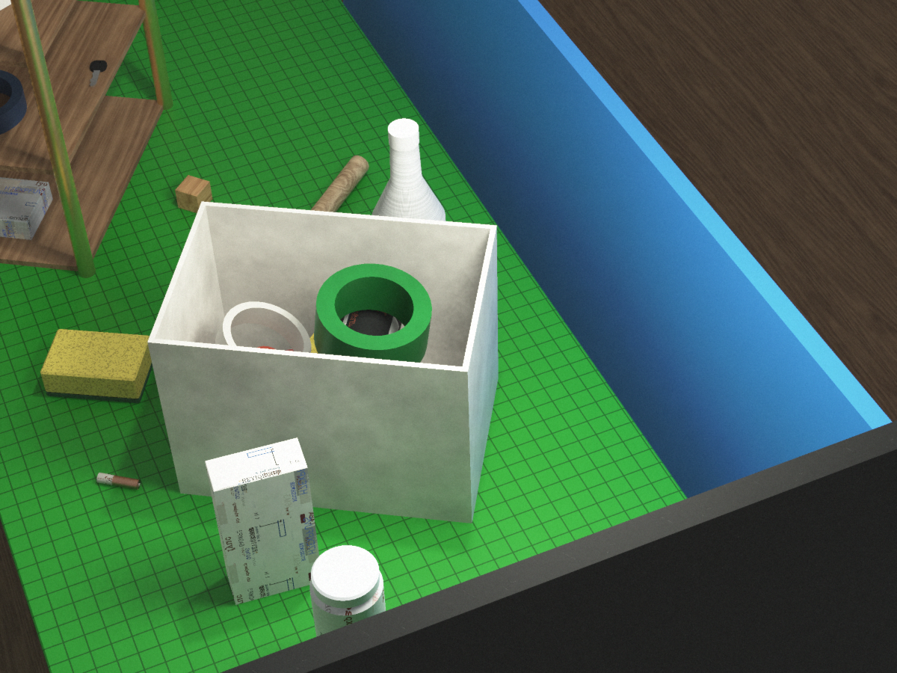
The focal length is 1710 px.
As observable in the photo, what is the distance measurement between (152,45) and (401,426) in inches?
29.30

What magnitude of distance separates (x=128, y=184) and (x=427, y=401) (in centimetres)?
67.0

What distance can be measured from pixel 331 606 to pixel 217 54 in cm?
102.5

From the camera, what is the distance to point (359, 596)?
4.794 feet

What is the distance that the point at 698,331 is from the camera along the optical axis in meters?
1.748

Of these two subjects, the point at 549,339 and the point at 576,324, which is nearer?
the point at 549,339

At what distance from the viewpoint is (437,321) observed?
1.785 m

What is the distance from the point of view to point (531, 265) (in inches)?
85.64

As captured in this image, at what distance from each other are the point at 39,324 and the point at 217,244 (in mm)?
288

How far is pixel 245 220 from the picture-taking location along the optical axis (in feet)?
5.658

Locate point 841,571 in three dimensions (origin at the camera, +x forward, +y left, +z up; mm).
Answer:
(1130, -260, -156)

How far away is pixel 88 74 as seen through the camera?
1.992 metres

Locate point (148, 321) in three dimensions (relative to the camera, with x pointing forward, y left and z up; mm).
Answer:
(1917, 337, 16)

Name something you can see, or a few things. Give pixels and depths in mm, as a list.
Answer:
- sponge (97, 366): 1818 mm

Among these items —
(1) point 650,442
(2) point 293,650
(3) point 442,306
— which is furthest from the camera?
(1) point 650,442

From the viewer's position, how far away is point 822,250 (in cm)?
311.5

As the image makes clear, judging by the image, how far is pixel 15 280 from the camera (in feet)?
6.464

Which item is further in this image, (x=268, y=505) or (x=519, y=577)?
(x=268, y=505)
